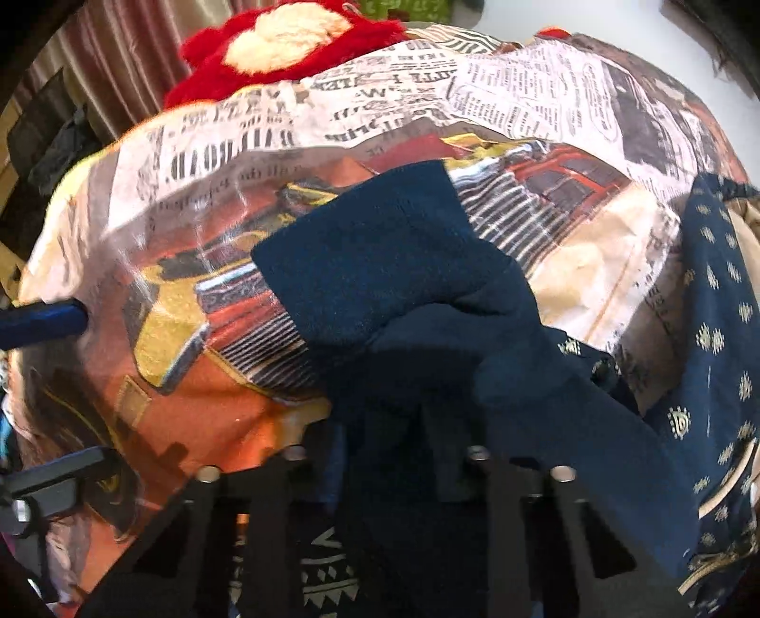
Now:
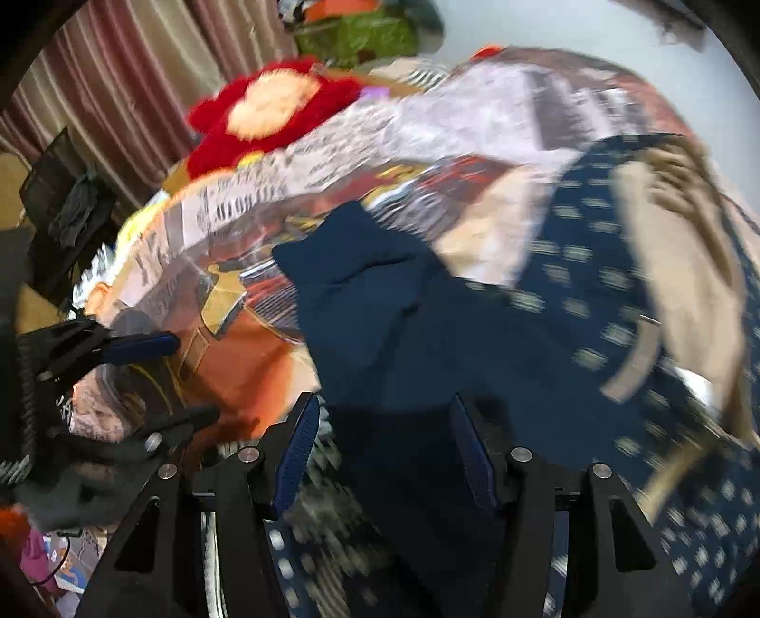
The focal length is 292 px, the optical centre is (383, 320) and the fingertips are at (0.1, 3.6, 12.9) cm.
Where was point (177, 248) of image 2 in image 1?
[99, 231]
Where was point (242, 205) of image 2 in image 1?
[215, 155]
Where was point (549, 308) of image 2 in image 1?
[692, 432]
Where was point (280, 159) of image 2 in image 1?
[288, 92]
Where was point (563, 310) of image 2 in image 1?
[704, 434]
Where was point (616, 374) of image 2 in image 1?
[709, 497]
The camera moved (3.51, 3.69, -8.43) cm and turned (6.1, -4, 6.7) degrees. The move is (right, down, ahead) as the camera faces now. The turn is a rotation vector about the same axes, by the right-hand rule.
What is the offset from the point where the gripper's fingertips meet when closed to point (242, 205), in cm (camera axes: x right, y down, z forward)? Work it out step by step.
Same point in image 1: (215, 155)
Lens distortion: too large to triangulate
Depth by eye ≈ 19.5 cm
Right of the camera ≈ -11.0 cm
Down from the camera ≈ -9.0 cm
From the fingertips = (right, down, depth) − fingertips = (-11.0, -9.0, 19.5) − (0.1, 3.6, 12.9) = (-11.1, -12.6, 6.6) cm
If I closed now, would that point be between the fingertips? no
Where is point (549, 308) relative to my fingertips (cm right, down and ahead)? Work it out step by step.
Same point in image 1: (692, 432)
Lens distortion: too large to triangulate
Depth by eye ≈ 12.9 cm
Right of the camera ≈ 8.3 cm
Down from the camera ≈ -0.6 cm
From the fingertips = (right, down, depth) − fingertips = (8.3, -0.6, 12.9) − (0.1, 3.6, 12.9) = (8.2, -4.2, 0.0) cm
If I closed now, would that point be between the fingertips? no
